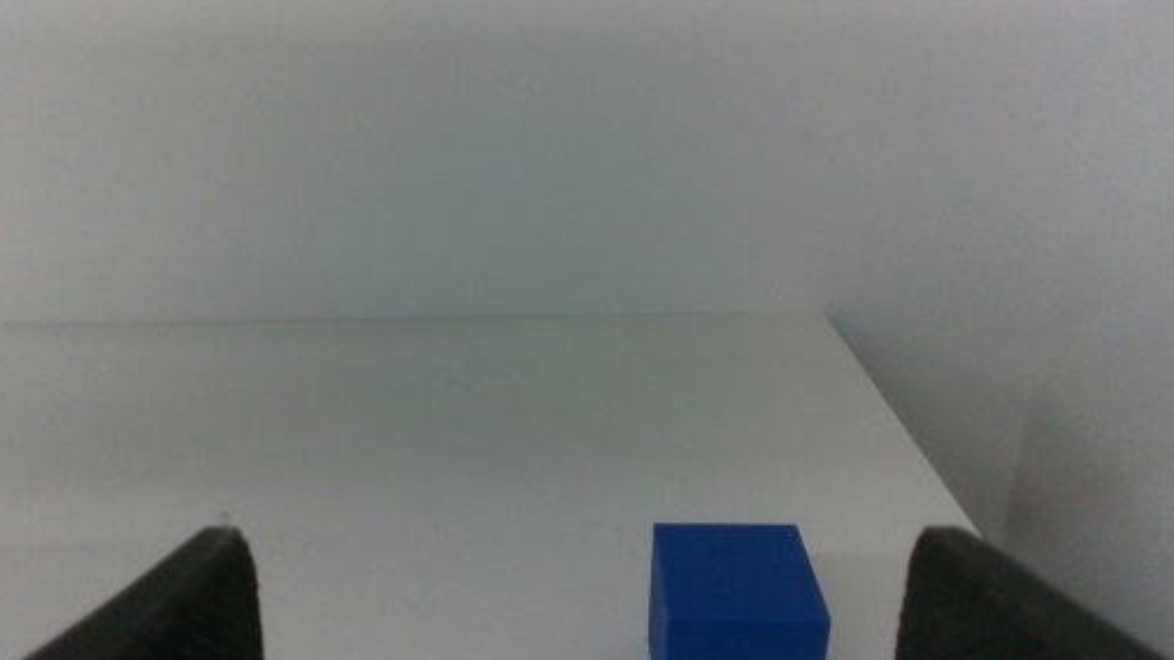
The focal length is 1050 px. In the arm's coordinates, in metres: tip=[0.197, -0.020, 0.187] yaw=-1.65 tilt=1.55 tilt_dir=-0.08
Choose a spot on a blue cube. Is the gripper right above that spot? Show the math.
Blue cube: at (735, 628)
Where the gripper would land: below the image
Offset right in the image ≈ 0.056 m
Offset up in the image ≈ 0.161 m
Image right, in the arm's axes = (cos(yaw), sin(yaw)) = (cos(-1.65), sin(-1.65)) = (-0.079, -0.997)
Image up, in the arm's axes = (-sin(yaw), cos(yaw)) = (0.997, -0.079)
Move = offset right × image right + offset up × image up = 0.056 × (-0.079, -0.997) + 0.161 × (0.997, -0.079) = (0.156, -0.069) m
Target = tip + move = (0.197, -0.020) + (0.156, -0.069) = (0.353, -0.089) m
Distance to move = √(0.156² + (-0.069)²) = 0.171 m
Lined up (within 0.02 m)? 0.171 ≥ 0.02, so no
